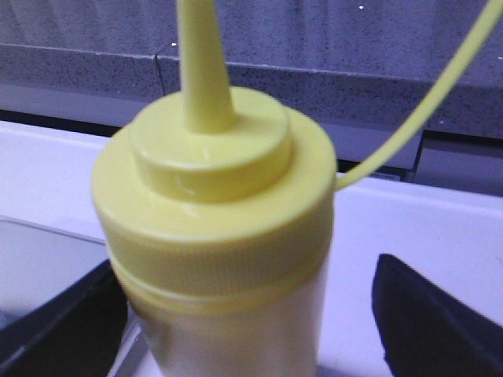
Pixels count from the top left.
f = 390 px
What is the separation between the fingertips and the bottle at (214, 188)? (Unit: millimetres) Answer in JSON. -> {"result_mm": 54}
